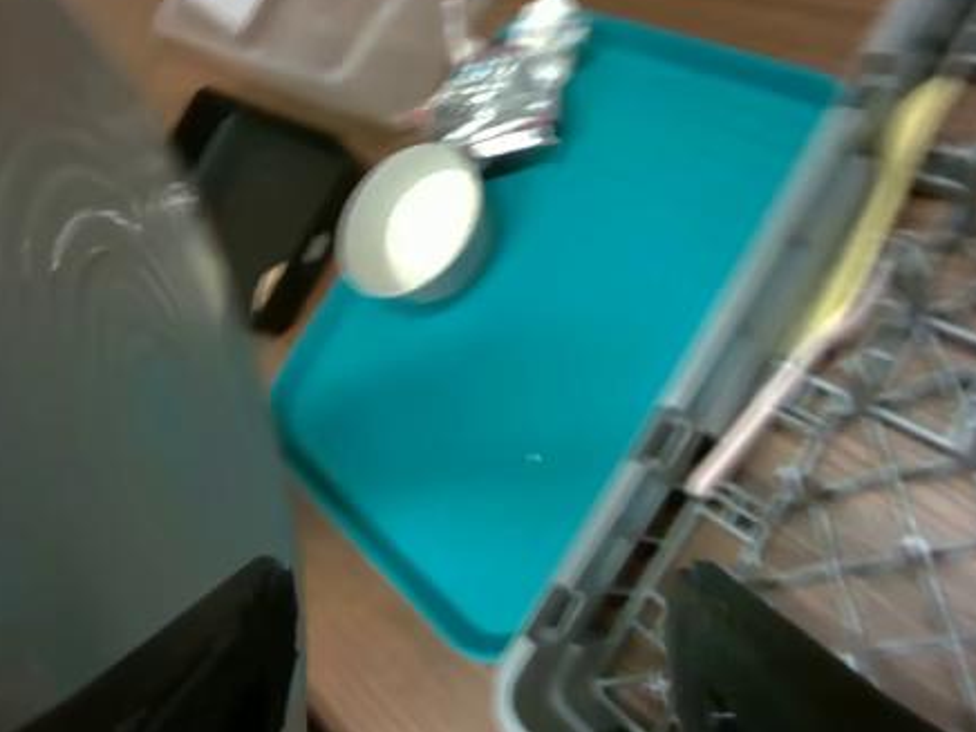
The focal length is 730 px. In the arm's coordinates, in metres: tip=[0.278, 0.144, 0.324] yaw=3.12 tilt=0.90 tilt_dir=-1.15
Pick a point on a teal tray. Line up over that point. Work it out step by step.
Teal tray: pixel (464, 404)
Spot straight below the gripper: (791, 603)
Gap right in the image: about -0.198 m
Gap up in the image: about 0.130 m
Image right, in the arm's axes = (cos(yaw), sin(yaw)) = (cos(3.12), sin(3.12)) = (-1.000, 0.022)
Image up, in the arm's axes = (-sin(yaw), cos(yaw)) = (-0.022, -1.000)
Move = gap right * image right + gap up * image up = -0.198 * (-1.000, 0.022) + 0.130 * (-0.022, -1.000) = (0.195, -0.134) m
New position = tip + move = (0.278, 0.144) + (0.195, -0.134) = (0.473, 0.010) m
Distance to move = sqrt(0.195^2 + (-0.134)^2) = 0.237 m
Lined up to begin with (within 0.02 m)? 0.237 >= 0.02, so no
